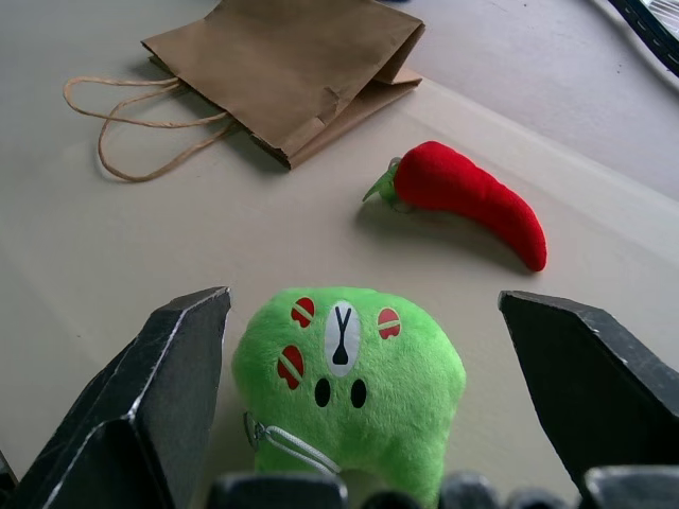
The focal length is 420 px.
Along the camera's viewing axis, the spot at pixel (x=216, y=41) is 34.4 cm out.
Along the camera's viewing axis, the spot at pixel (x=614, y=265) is 23.8 cm out.
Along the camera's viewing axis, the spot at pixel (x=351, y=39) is 31.3 cm out.
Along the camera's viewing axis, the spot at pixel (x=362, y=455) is 13.9 cm out.
